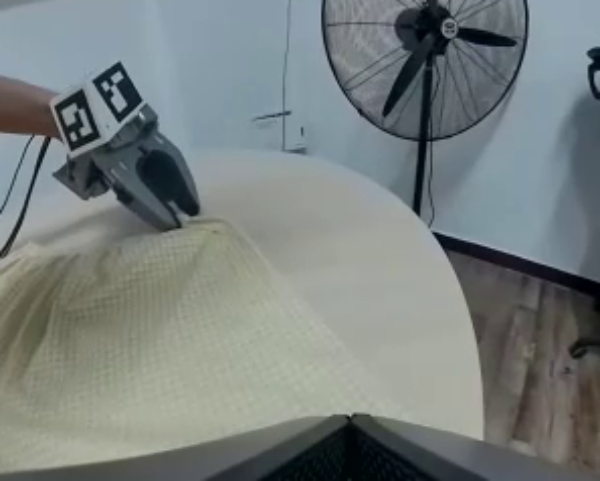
Which object has the greater depth, the point at x=170, y=425 or the point at x=491, y=154?
[1] the point at x=491, y=154
[2] the point at x=170, y=425
1
Report the depth value at the point at x=201, y=437.
[1] 23 cm
[2] 34 cm
[3] 15 cm
[4] 52 cm
3
Between the point at x=285, y=283 and the point at x=235, y=104, what's closest to the camera?
[1] the point at x=235, y=104
[2] the point at x=285, y=283
2
How far away from the viewer does the point at x=504, y=130 sit?
[1] 109 cm
[2] 56 cm
1
what is distance between the point at x=504, y=130 and the point at x=285, y=283
[1] 131 cm
[2] 239 cm
1
From where this photo was taken, how far away is the point at x=281, y=47?
[1] 78 cm
[2] 141 cm
2
I'm wondering how far the point at x=281, y=47 is from the point at x=170, y=425.
[1] 93 cm
[2] 163 cm
2
